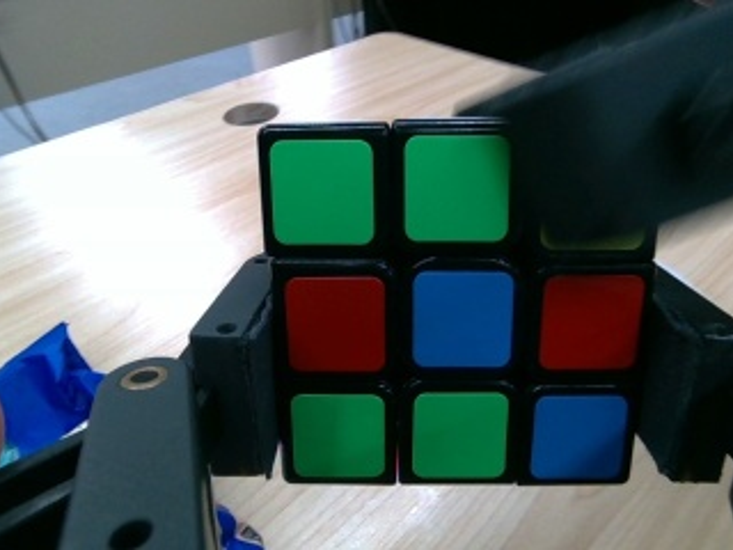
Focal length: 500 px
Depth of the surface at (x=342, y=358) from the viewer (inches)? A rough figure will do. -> Approximately 3 in.
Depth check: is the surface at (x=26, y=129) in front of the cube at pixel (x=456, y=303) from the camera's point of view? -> No.
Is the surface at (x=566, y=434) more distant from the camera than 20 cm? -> No.
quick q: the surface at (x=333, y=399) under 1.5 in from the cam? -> No.
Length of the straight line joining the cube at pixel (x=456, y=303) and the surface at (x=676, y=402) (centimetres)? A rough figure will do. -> Approximately 3 cm.
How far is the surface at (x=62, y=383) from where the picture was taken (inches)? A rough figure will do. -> Approximately 8 in.
